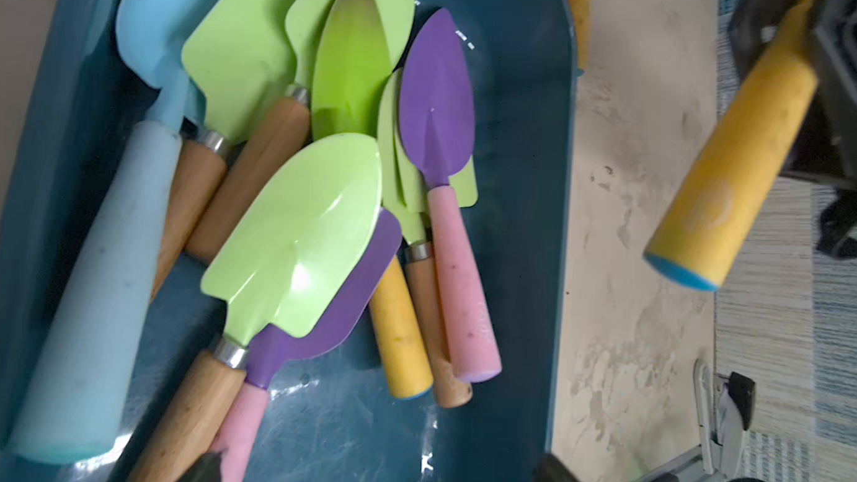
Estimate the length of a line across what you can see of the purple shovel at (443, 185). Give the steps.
Actual span ≈ 19.3 cm
Opposite edges: (426, 21), (464, 380)
Apparent span = √((464 - 426)² + (380 - 21)²) = 361 px
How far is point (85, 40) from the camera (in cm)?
11.2
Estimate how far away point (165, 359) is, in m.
0.18
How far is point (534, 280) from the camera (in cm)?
25.6
